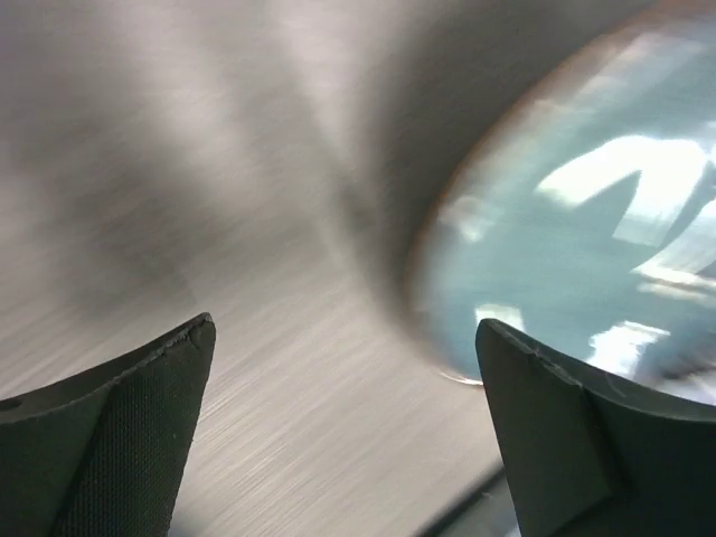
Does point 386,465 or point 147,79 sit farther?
point 386,465

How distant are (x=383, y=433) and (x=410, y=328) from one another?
7.1cm

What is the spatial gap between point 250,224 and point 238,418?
0.091 m

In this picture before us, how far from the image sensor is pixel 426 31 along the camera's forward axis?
157mm

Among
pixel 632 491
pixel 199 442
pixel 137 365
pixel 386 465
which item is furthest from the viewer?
pixel 386 465

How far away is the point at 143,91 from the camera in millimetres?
123

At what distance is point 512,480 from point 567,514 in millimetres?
30

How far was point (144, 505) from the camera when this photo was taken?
3.82 inches

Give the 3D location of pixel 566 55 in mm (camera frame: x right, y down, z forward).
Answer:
(93, -97, 195)

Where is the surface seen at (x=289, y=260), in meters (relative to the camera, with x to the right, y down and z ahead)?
(-0.027, -0.004, 0.170)

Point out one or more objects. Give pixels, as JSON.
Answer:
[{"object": "plate", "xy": [582, 246]}]

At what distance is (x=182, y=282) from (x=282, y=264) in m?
0.037

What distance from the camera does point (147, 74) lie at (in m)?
0.121

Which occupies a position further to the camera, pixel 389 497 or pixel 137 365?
pixel 389 497

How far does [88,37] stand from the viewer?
0.366 feet

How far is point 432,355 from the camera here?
24.2 cm

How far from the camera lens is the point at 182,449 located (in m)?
0.119

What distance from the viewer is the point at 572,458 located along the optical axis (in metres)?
0.086
